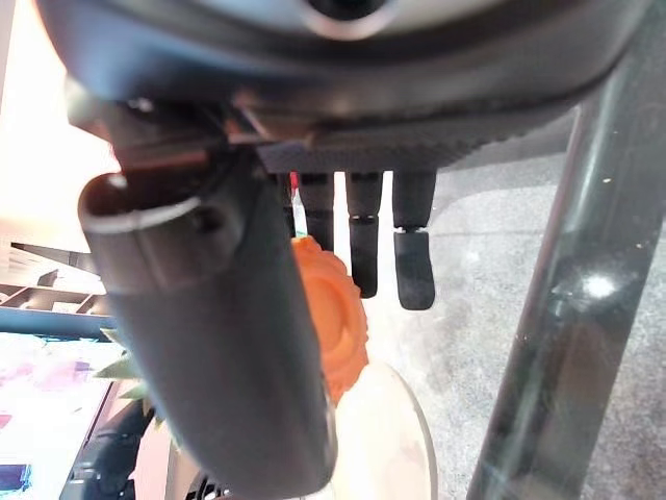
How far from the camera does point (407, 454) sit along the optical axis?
244 mm

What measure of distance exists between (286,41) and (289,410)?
65 mm

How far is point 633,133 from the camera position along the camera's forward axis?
6.34 inches

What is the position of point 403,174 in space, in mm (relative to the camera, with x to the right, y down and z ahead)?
(28, -33, 120)

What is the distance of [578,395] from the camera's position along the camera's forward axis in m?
0.165

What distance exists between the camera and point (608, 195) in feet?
0.549

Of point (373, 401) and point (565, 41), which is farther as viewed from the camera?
point (373, 401)

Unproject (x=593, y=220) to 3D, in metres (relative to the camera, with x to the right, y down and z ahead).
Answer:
(0.145, -0.021, 0.172)

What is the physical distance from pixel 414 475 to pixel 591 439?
125 mm

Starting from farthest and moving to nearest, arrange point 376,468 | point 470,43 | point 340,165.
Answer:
point 376,468
point 340,165
point 470,43

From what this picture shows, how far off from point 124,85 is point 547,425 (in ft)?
0.761

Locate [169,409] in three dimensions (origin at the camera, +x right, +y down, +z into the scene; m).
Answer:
(-0.029, 0.027, 0.056)

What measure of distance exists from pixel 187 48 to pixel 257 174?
1.8 centimetres

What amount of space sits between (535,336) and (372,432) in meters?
0.178

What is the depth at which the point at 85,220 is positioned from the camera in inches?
1.71

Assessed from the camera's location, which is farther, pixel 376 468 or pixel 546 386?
pixel 376 468

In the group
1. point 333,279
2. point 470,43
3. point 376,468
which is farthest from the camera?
point 376,468

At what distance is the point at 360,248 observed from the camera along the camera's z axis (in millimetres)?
150

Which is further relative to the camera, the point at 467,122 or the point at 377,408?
the point at 377,408

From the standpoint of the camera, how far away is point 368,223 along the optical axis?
0.482 ft

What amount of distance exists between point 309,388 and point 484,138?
62 millimetres

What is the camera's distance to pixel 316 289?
0.426 feet

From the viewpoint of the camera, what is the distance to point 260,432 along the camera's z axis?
0.064 m
